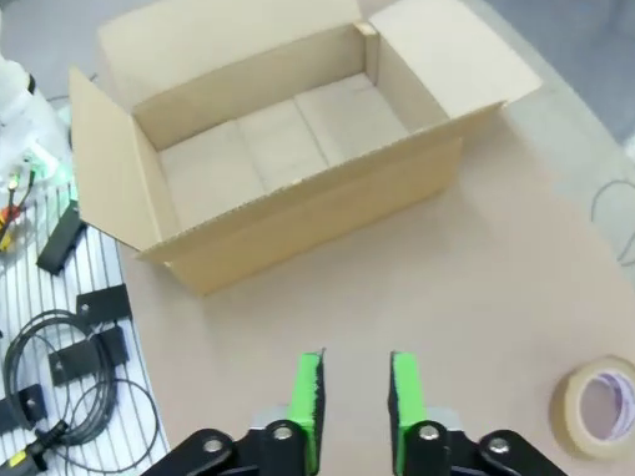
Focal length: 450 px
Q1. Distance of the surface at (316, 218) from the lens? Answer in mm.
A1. 496 millimeters

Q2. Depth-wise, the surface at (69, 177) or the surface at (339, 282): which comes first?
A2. the surface at (339, 282)

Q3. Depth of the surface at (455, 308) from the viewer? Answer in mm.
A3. 500 millimeters

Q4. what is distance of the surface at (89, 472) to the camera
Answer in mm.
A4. 574 millimeters

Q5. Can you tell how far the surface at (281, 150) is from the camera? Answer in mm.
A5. 625 millimeters

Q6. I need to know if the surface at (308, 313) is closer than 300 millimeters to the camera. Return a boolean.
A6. false

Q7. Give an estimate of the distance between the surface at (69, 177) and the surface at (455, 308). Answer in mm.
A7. 778 millimeters

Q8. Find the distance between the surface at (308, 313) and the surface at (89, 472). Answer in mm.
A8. 446 millimeters

